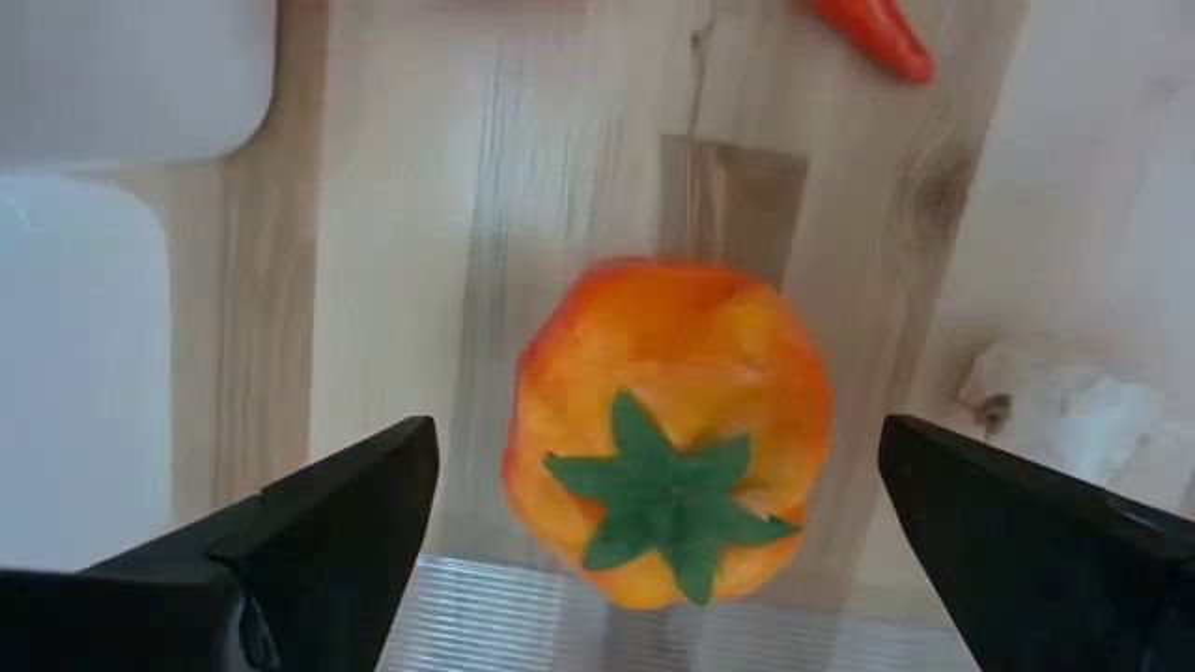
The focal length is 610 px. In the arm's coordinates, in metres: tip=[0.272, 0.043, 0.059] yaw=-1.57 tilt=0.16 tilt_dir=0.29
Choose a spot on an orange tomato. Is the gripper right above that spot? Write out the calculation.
Orange tomato: at (674, 333)
Spot straight below the gripper: (658, 439)
Offset right in the picture ≈ 0.003 m
Offset up in the picture ≈ 0.019 m
Picture right, in the arm's axes = (cos(yaw), sin(yaw)) = (cos(-1.57), sin(-1.57)) = (0.001, -1.000)
Picture up, in the arm's axes = (-sin(yaw), cos(yaw)) = (1.000, 0.001)
Move = offset right * picture right + offset up * picture up = 0.003 * (0.001, -1.000) + 0.019 * (1.000, 0.001) = (0.019, -0.003) m
Target = tip + move = (0.272, 0.043) + (0.019, -0.003) = (0.291, 0.040) m
Length of the move = sqrt(0.019^2 + (-0.003)^2) = 0.019 m
Lined up (within 0.02 m)? 0.019 < 0.02, so yes
